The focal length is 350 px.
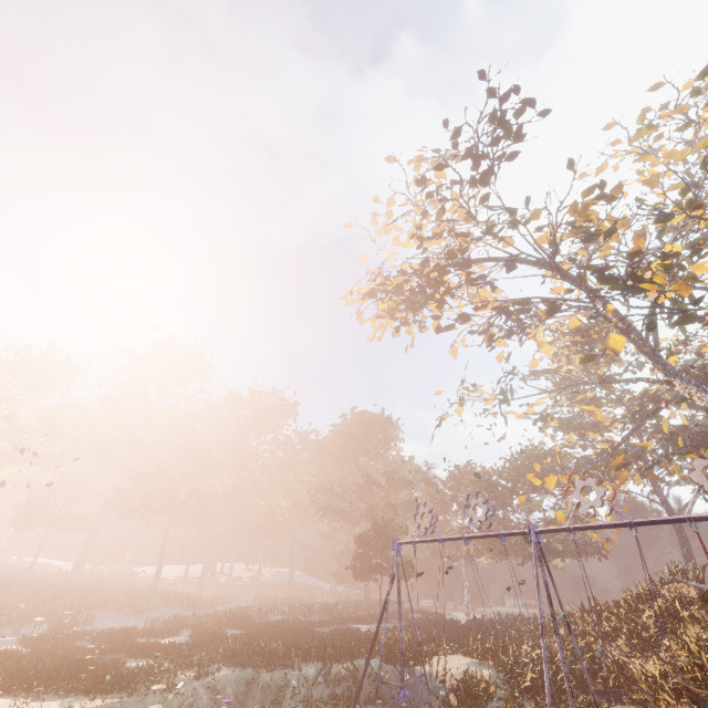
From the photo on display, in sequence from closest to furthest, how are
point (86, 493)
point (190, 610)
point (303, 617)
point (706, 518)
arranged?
point (706, 518) < point (303, 617) < point (190, 610) < point (86, 493)

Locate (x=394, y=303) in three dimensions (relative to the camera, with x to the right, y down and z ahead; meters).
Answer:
(2.96, -3.69, 25.97)

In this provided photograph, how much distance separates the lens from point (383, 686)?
17125 mm

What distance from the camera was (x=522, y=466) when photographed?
44.6 meters

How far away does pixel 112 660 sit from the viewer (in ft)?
55.5

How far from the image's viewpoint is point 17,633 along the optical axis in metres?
24.8

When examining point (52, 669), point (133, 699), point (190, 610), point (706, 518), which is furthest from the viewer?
point (190, 610)

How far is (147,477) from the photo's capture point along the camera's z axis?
51.0m

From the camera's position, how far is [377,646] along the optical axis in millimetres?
20781

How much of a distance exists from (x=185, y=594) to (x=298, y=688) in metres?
42.0

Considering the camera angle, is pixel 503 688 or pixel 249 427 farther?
pixel 249 427

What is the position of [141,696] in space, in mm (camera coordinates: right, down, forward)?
(-7924, 12740, 13172)

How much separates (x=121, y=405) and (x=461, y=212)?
181ft

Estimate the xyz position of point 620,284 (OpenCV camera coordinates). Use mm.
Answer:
(10446, -2715, 13898)

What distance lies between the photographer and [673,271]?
2031 centimetres

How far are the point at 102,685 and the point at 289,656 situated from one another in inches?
355

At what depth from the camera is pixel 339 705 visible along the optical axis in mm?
15078

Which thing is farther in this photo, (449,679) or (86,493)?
(86,493)

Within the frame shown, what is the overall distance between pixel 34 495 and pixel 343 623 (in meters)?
50.1

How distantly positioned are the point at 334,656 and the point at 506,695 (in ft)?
27.1

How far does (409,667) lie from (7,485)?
8182cm

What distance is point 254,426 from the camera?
2640 inches

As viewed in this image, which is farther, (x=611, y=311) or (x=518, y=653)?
(x=518, y=653)
